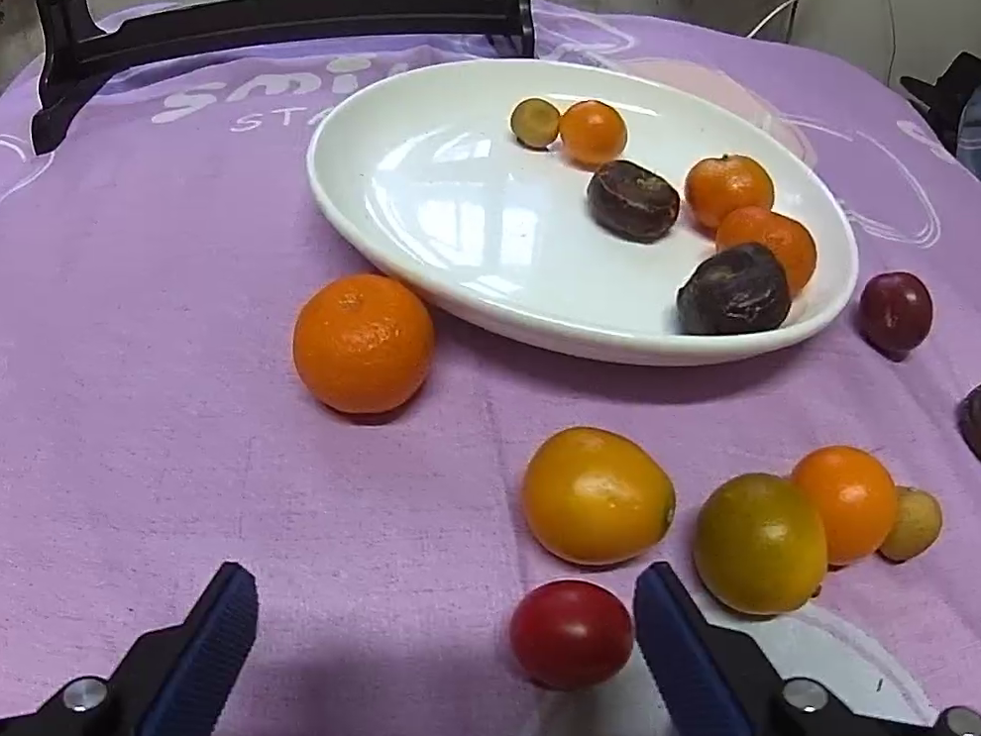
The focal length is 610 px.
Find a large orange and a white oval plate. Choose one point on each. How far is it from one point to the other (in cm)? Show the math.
Large orange: pixel (362, 343), depth ≈ 17.8 cm
White oval plate: pixel (454, 192), depth ≈ 27.3 cm
Gap across the image ≈ 8.9 cm
Depth gap = 27.3 - 17.8 = 9.5 cm
Total distance = sqrt(gap across the image^2 + depth gap^2) = sqrt(8.9^2 + 9.5^2) = 13.0 cm
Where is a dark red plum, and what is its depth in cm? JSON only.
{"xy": [897, 313], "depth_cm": 21.5}
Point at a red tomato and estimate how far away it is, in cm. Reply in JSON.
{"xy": [570, 633], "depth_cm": 13.5}
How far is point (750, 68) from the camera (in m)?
0.411
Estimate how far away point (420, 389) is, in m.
0.206
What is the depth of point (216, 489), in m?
0.179
